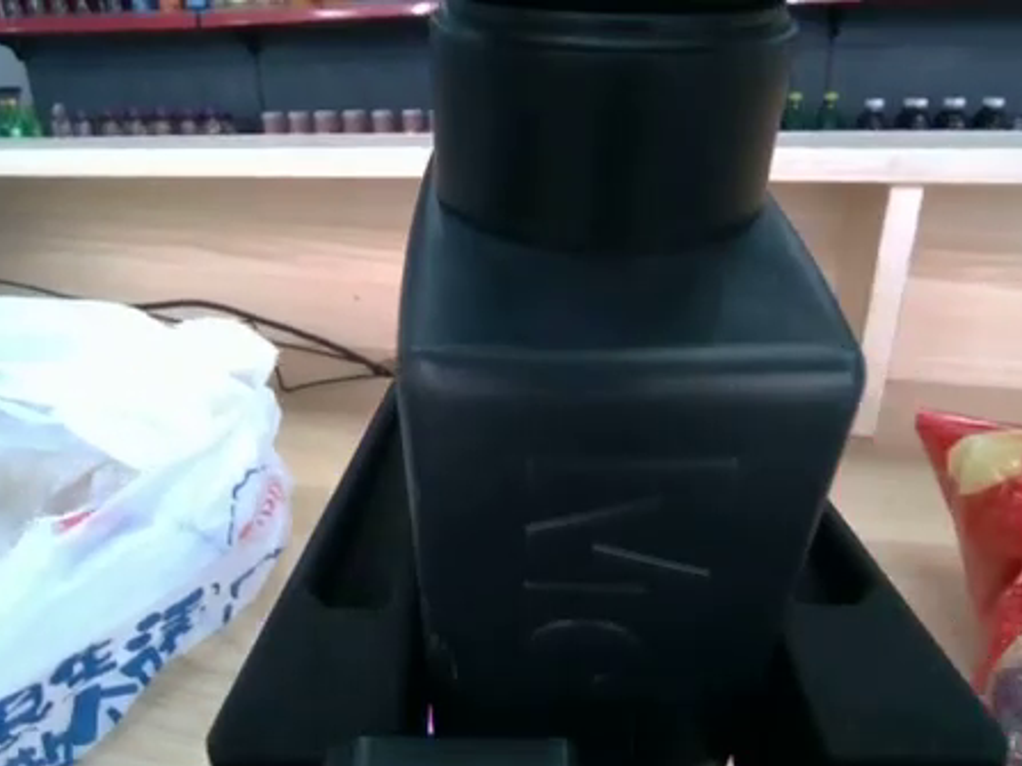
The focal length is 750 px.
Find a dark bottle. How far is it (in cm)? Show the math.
Pixel: (632, 357)
Endpoints: (398, 395), (858, 395)
Apparent span = 858 − 398 = 460 px
True span ≈ 3.5 cm
Distance from the camera = focal length × true span ÷ apparent span = 750 × 3.5 ÷ 460 = 5.7 cm
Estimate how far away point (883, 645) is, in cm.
7.5
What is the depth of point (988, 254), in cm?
50.9
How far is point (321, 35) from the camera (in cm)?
184.1
